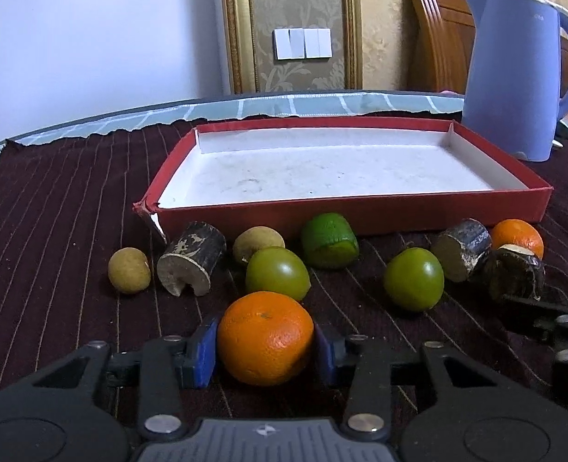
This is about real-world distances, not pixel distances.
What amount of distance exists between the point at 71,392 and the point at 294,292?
0.127m

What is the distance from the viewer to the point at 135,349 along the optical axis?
0.163 metres

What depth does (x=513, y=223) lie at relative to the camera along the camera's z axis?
0.197m

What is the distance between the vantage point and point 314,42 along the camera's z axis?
878mm

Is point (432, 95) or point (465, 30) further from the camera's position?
point (465, 30)

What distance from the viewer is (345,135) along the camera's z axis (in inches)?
15.00

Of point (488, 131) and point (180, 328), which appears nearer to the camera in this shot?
point (180, 328)

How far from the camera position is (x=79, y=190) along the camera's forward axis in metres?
0.329

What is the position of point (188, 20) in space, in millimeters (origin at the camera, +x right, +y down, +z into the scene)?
(-258, -588, 811)

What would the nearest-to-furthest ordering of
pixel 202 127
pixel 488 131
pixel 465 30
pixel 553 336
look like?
pixel 553 336 → pixel 202 127 → pixel 488 131 → pixel 465 30

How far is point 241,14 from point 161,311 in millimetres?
834

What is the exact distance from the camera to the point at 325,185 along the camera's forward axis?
30.3cm

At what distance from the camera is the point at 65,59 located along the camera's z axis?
739 millimetres

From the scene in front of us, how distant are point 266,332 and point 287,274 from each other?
53 mm

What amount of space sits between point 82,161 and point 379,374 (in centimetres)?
45.7

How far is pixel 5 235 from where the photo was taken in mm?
260

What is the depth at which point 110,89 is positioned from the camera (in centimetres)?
83.3

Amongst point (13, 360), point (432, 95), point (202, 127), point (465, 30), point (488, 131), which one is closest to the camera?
point (13, 360)

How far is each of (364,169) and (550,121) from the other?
306 mm

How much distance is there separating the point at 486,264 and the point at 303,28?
896 mm

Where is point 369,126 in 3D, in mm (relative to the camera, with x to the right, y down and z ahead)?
(99, -120, 379)

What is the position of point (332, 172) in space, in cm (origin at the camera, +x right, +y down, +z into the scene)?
(4.7, -5.6, 32.7)

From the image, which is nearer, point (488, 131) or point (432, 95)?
point (488, 131)
